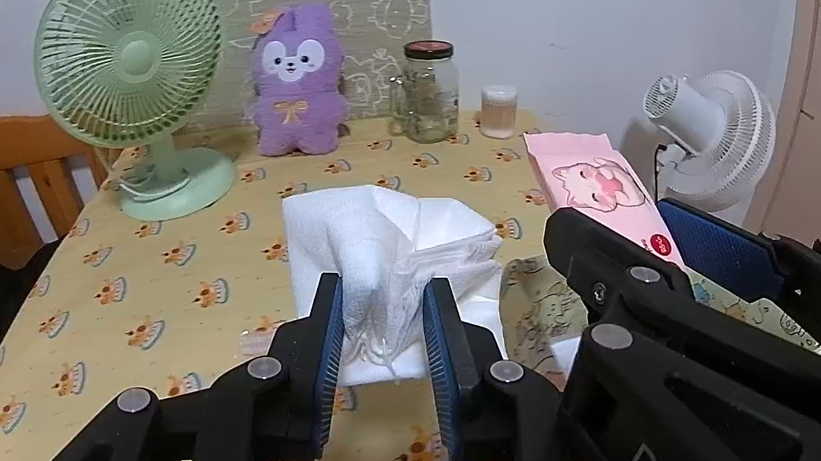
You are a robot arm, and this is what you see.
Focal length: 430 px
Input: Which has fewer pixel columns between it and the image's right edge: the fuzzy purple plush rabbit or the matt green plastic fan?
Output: the fuzzy purple plush rabbit
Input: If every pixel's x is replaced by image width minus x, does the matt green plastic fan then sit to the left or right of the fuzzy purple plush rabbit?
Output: right
